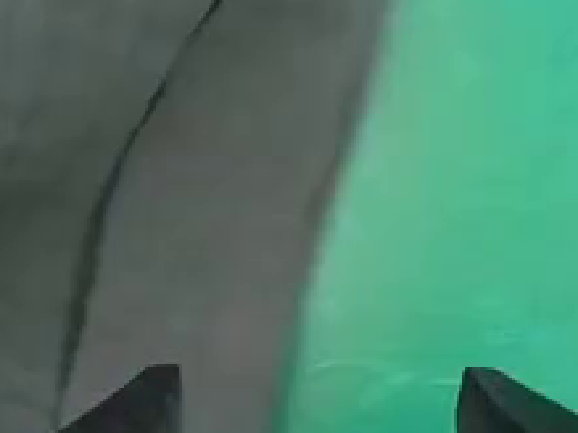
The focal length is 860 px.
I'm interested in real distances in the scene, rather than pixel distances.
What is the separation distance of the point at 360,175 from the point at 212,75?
0.113 ft

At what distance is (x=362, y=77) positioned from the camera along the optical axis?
170 mm

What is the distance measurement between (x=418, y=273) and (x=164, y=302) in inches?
1.89

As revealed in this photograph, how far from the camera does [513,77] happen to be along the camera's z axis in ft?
0.565

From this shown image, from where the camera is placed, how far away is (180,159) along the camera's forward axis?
156 millimetres

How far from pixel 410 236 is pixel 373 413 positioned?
0.034 m

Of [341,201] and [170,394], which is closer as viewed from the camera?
[170,394]

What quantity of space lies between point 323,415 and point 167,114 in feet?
0.204

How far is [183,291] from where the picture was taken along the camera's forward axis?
15.4cm

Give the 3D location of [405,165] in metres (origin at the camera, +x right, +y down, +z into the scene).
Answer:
(0.022, -0.010, 0.169)

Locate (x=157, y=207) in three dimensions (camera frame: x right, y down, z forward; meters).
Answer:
(-0.024, -0.002, 0.154)

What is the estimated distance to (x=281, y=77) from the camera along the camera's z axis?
6.32 inches

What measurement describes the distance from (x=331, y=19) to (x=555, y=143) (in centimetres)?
4.9

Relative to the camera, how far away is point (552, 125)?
169mm

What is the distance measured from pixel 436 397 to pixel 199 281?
0.158 feet

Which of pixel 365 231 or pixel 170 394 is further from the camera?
pixel 365 231

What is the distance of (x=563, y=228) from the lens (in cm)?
16.5

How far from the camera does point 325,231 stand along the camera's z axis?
0.165 metres

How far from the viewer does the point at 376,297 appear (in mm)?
162

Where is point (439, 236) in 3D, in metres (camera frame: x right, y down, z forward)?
(0.028, 0.004, 0.165)
